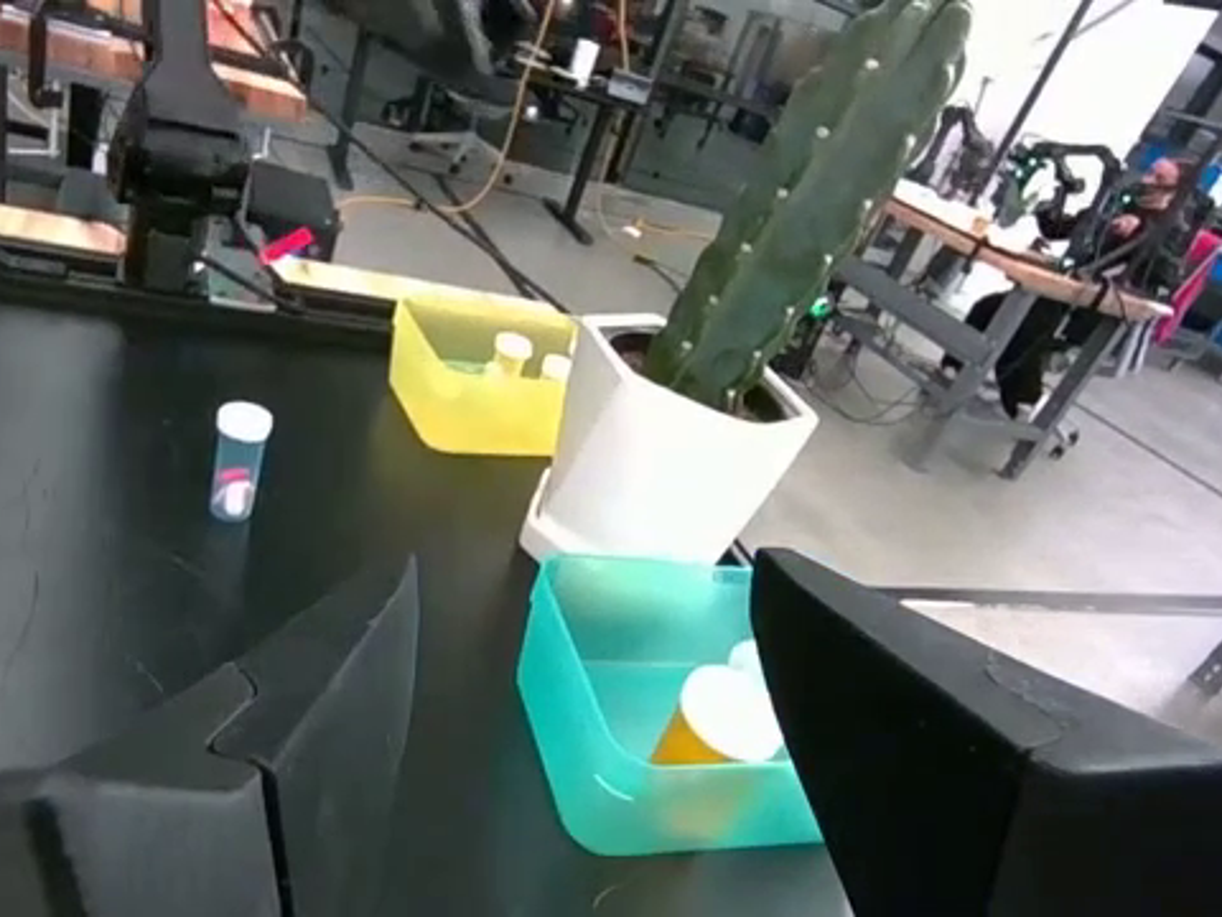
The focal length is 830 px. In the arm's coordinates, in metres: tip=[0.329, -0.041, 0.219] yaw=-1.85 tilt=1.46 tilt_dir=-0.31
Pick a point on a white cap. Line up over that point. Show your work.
White cap: at (729, 714)
Going straight down, the gripper lands: below the picture
Error right in the picture ≈ 0.122 m
Error up in the picture ≈ 0.161 m
Picture right, in the arm's axes = (cos(yaw), sin(yaw)) = (cos(-1.85), sin(-1.85)) = (-0.276, -0.961)
Picture up, in the arm's axes = (-sin(yaw), cos(yaw)) = (0.961, -0.276)
Move = error right * picture right + error up * picture up = 0.122 * (-0.276, -0.961) + 0.161 * (0.961, -0.276) = (0.121, -0.162) m
Goal = tip + move = (0.329, -0.041) + (0.121, -0.162) = (0.450, -0.203) m
Distance to move = sqrt(0.121^2 + (-0.162)^2) = 0.202 m
Lined up already (within 0.02 m)? 0.202 >= 0.02, so no
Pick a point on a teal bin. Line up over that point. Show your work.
Teal bin: at (635, 620)
Going straight down, the gripper lands: below the picture
Error right in the picture ≈ 0.105 m
Error up in the picture ≈ 0.253 m
Picture right, in the arm's axes = (cos(yaw), sin(yaw)) = (cos(-1.85), sin(-1.85)) = (-0.276, -0.961)
Picture up, in the arm's axes = (-sin(yaw), cos(yaw)) = (0.961, -0.276)
Move = error right * picture right + error up * picture up = 0.105 * (-0.276, -0.961) + 0.253 * (0.961, -0.276) = (0.214, -0.171) m
Goal = tip + move = (0.329, -0.041) + (0.214, -0.171) = (0.543, -0.212) m
Distance to move = sqrt(0.214^2 + (-0.171)^2) = 0.274 m
Lined up already (within 0.02 m)? 0.274 >= 0.02, so no
